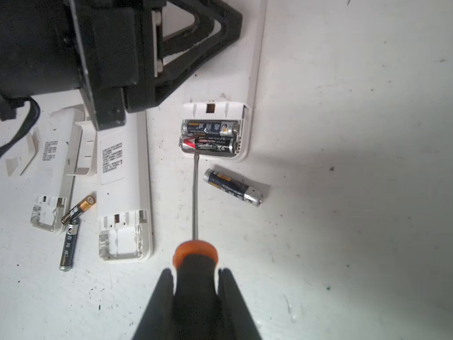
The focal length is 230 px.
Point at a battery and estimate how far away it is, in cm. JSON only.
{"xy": [222, 182], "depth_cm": 15.8}
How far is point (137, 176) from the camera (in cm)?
19.1
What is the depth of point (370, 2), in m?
0.141
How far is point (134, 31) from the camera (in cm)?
8.9
